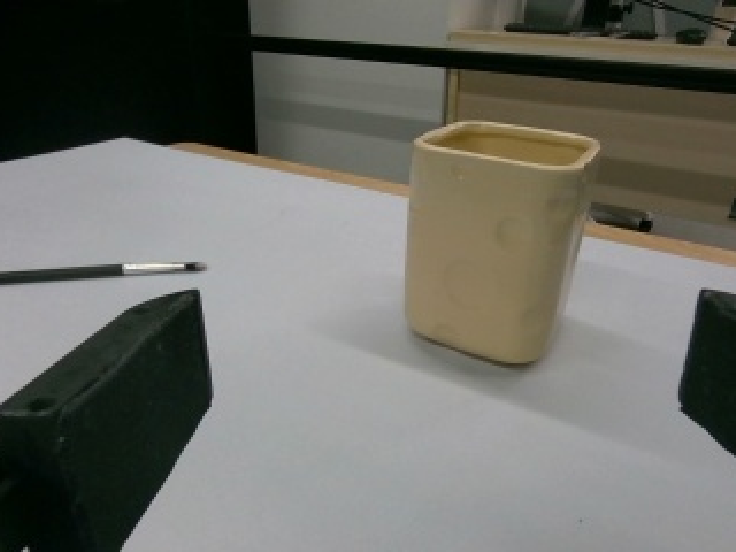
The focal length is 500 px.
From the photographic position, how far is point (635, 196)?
1320 millimetres

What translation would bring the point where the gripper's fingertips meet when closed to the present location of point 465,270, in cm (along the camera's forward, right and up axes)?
(12.6, 3.1, 0.9)

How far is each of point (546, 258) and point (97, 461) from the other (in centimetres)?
19.8

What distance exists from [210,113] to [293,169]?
3.690 feet

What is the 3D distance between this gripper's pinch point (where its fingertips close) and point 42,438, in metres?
0.08

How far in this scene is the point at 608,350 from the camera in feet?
0.89

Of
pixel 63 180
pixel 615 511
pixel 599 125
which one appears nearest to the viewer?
pixel 615 511

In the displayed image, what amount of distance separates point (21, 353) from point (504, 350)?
0.25 meters

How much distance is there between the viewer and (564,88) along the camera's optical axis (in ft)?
4.28

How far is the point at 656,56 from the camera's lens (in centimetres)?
113.5

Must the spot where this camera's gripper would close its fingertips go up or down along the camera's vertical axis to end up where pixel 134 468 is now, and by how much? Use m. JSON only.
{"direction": "down", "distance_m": 0.020}

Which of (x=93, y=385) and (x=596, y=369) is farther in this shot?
(x=596, y=369)

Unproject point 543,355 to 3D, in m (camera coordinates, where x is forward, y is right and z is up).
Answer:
(0.267, 0.096, -0.043)

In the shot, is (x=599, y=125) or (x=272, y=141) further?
(x=272, y=141)

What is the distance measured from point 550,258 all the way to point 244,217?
297 mm

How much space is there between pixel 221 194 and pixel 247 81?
1225mm

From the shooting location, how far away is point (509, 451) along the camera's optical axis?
0.677 feet

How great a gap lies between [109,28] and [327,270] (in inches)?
57.49

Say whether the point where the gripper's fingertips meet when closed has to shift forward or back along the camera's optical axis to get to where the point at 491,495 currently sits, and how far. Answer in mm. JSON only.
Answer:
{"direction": "forward", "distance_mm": 76}

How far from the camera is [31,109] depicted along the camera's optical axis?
52.83 inches

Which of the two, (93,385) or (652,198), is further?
(652,198)

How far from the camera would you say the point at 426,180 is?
23.2cm

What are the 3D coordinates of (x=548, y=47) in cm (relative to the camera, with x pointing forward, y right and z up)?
(124.2, 46.2, 58.4)

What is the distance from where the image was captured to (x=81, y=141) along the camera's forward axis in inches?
57.42

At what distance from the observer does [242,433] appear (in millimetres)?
218

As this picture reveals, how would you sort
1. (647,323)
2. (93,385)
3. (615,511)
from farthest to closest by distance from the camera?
(647,323) → (615,511) → (93,385)

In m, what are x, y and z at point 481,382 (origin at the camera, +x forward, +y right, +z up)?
(0.247, 0.057, -0.053)
